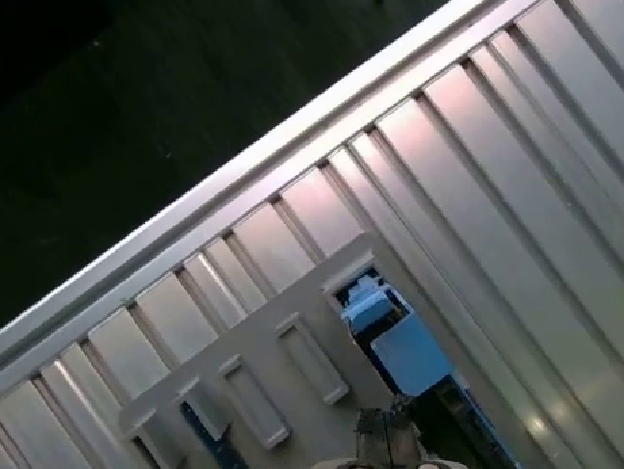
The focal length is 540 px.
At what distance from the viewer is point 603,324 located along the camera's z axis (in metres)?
0.345

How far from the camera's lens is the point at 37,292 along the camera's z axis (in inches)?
48.18

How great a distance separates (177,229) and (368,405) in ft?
0.558

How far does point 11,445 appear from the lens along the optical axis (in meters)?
0.373

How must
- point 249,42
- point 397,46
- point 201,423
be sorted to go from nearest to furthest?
point 201,423
point 397,46
point 249,42

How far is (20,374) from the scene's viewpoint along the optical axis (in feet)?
1.213

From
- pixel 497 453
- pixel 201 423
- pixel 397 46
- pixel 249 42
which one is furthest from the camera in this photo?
pixel 249 42

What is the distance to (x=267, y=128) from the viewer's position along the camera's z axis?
3.882ft

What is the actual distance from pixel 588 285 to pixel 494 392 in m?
0.094

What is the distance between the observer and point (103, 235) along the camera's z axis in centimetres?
121.0

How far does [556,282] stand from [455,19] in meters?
0.190

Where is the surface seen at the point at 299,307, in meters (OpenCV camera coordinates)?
(-0.007, 0.046, 0.351)

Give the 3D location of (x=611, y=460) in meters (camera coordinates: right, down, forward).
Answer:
(0.198, 0.149, 0.346)

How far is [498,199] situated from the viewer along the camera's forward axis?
0.352 m

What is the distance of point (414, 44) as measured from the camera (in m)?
0.354

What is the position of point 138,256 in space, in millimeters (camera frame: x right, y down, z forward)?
(-115, 15, 367)

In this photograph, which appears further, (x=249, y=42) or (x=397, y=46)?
(x=249, y=42)

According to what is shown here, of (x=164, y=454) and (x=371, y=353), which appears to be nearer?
(x=371, y=353)

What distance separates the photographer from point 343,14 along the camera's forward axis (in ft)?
3.855

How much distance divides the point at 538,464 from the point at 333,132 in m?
0.258

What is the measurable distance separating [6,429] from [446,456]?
0.307m

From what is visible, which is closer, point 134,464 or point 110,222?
point 134,464

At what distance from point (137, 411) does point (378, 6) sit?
1.058 m
